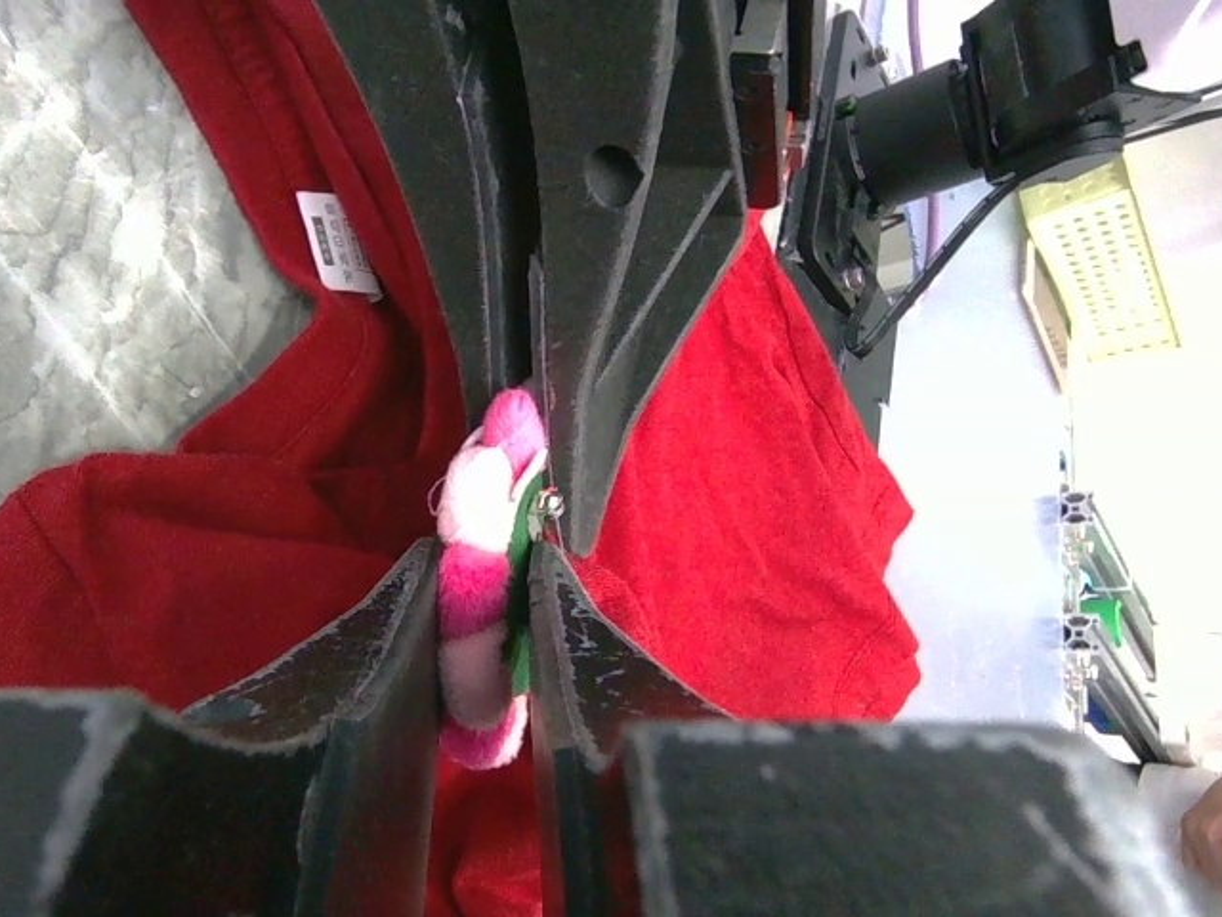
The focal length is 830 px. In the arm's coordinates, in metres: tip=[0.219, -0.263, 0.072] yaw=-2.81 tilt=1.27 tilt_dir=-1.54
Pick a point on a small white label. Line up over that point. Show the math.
Small white label: pixel (333, 239)
Where the gripper would land: (312, 584)
Gap right in the picture ≈ -0.007 m (measured in the arm's xy plane; from this camera angle, the point appears right of the landing spot)
Gap up in the picture ≈ 0.083 m
Picture right, in the arm's axes = (cos(yaw), sin(yaw)) = (cos(-2.81), sin(-2.81)) = (-0.946, -0.326)
Picture up, in the arm's axes = (-sin(yaw), cos(yaw)) = (0.326, -0.946)
Move = gap right × picture right + gap up × picture up = -0.007 × (-0.946, -0.326) + 0.083 × (0.326, -0.946) = (0.034, -0.076) m
Goal = tip + move = (0.219, -0.263) + (0.034, -0.076) = (0.253, -0.339) m
Distance to move = √(0.034² + (-0.076)²) = 0.083 m
Already lined up (within 0.02 m)? 0.083 ≥ 0.02, so no
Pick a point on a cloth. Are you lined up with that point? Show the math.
Cloth: pixel (153, 568)
Where the gripper would land: (312, 584)
Gap right in the picture ≈ -0.046 m
Gap up in the picture ≈ -0.003 m
Picture right, in the arm's axes = (cos(yaw), sin(yaw)) = (cos(-2.81), sin(-2.81)) = (-0.946, -0.326)
Picture up, in the arm's axes = (-sin(yaw), cos(yaw)) = (0.326, -0.946)
Move = gap right × picture right + gap up × picture up = -0.046 × (-0.946, -0.326) + (-0.003) × (0.326, -0.946) = (0.043, 0.018) m
Goal = tip + move = (0.219, -0.263) + (0.043, 0.018) = (0.262, -0.245) m
Distance to move = √(0.043² + 0.018²) = 0.047 m
Lined up (within 0.02 m)? 0.047 ≥ 0.02, so no
